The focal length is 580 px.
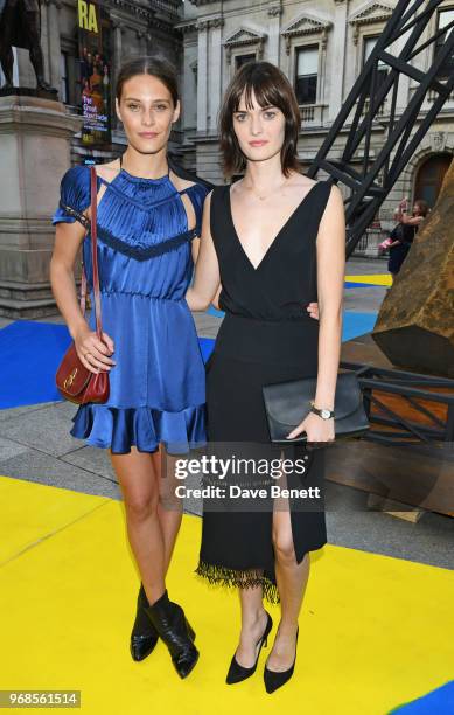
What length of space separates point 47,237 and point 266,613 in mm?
7329

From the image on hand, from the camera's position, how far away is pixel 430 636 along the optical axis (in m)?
2.17

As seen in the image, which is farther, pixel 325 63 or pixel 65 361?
pixel 325 63

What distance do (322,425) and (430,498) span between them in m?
1.66

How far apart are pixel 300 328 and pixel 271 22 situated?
2784cm

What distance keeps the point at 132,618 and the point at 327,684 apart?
2.54 ft

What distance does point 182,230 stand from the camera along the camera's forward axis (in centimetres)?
190

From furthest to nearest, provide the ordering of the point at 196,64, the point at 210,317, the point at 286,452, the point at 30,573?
the point at 196,64
the point at 210,317
the point at 30,573
the point at 286,452

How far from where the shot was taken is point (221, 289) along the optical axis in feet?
6.36

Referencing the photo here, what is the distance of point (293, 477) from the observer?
1809mm

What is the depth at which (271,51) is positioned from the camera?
25828 mm

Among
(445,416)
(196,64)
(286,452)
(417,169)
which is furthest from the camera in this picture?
(196,64)

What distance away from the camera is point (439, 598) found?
7.83ft

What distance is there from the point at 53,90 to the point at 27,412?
5770 mm

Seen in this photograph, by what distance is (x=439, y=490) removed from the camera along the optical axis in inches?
121

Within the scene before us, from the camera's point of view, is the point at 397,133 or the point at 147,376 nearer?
the point at 147,376

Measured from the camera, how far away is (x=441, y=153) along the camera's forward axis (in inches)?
864

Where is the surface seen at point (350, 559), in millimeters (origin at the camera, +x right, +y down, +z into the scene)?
(567, 922, 2666)

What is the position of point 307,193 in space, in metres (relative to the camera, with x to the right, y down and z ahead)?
(0.24, -0.48, 1.72)

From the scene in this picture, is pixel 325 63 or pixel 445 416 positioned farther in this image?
pixel 325 63

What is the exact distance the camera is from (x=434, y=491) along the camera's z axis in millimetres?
3076

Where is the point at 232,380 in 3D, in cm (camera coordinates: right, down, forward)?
(2, 7, 184)

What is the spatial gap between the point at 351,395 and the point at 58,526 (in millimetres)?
1802
